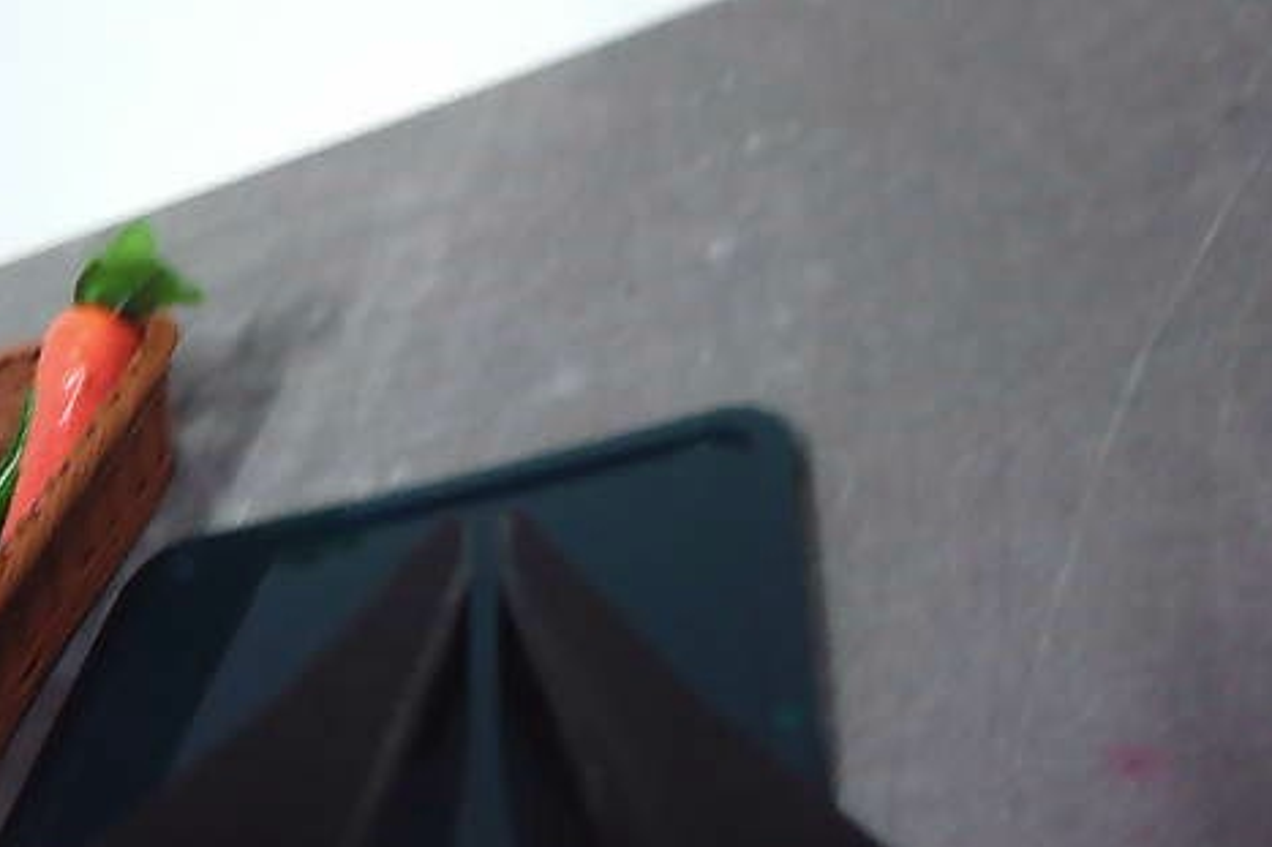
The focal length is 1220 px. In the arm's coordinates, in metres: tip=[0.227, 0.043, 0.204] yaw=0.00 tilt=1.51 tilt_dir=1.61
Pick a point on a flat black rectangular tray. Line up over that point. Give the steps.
Flat black rectangular tray: at (674, 535)
Going straight down, the gripper lands: below the picture
Error right in the picture ≈ -0.023 m
Error up in the picture ≈ 0.204 m
Picture right, in the arm's axes = (cos(yaw), sin(yaw)) = (cos(0.00), sin(0.00)) = (1.000, 0.000)
Picture up, in the arm's axes = (-sin(yaw), cos(yaw)) = (0.000, 1.000)
Move = error right * picture right + error up * picture up = -0.023 * (1.000, 0.000) + 0.204 * (0.000, 1.000) = (-0.023, 0.204) m
Target = tip + move = (0.227, 0.043) + (-0.023, 0.204) = (0.204, 0.247) m
Length of the move = sqrt((-0.023)^2 + 0.204^2) = 0.205 m
Already lined up (within 0.02 m)? 0.205 >= 0.02, so no
